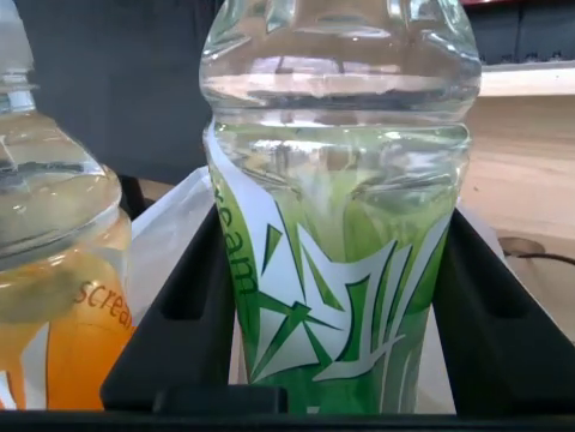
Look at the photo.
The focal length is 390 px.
- Give me the depth of the surface at (164,354). I need it in centimeters. Just the number.
= 7.2
- More than 3.3 cm between the camera and the surface at (282,23)? Write 1 for yes and 0 for no.
= 1
- Which has the larger depth value, the surface at (385,333) or the surface at (528,229)?
= surface at (528,229)
- What depth does the camera see the surface at (88,103) at? I need it in centimeters. Just the number.
= 42.5
- how far between the surface at (385,333) and the surface at (528,229)
I need it in centimeters. Just the number.
= 40.1
- Depth to the surface at (218,233), please. I need it in centimeters. Just the number.
= 10.5
- Give the depth of the surface at (14,114) relative to the camera. I need it in centimeters. Just the number.
= 10.6
